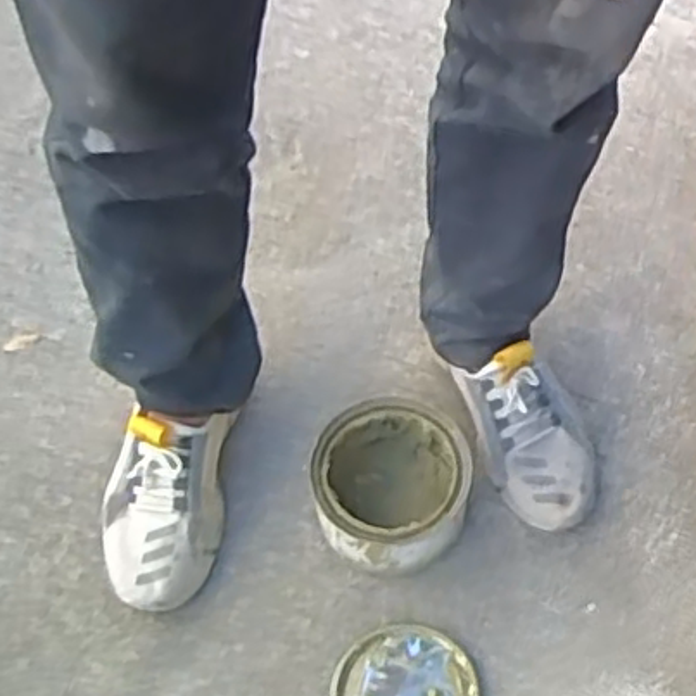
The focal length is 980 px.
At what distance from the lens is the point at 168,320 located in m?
0.764

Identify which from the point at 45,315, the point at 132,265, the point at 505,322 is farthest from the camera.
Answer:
the point at 45,315

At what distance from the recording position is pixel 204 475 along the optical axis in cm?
85.9

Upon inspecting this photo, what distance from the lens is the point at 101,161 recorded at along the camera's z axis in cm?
62.6

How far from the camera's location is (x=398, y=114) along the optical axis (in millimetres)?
1103

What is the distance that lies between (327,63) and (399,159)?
0.158 meters

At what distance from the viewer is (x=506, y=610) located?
834 millimetres

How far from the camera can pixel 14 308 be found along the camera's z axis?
1007 mm

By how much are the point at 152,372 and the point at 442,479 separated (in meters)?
0.267

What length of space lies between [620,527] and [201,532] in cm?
37.3

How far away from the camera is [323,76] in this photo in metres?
1.131

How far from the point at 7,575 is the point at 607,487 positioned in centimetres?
53.8

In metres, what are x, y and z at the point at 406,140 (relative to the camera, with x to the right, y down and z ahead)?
(0.065, -0.222, 1.082)

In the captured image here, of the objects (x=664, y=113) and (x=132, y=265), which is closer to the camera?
(x=132, y=265)

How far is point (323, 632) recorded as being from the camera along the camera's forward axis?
32.75 inches

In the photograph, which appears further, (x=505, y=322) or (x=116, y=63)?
(x=505, y=322)

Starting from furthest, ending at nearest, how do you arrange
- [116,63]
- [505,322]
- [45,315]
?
[45,315]
[505,322]
[116,63]

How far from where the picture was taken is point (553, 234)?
79.6 cm

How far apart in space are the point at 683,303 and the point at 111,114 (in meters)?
0.609

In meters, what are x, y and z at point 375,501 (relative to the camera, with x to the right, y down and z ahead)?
(0.026, 0.142, 0.900)

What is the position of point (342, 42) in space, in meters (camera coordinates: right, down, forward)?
(-0.003, -0.344, 1.156)

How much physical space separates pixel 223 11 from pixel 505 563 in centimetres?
51.4

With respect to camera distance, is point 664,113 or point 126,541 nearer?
point 126,541
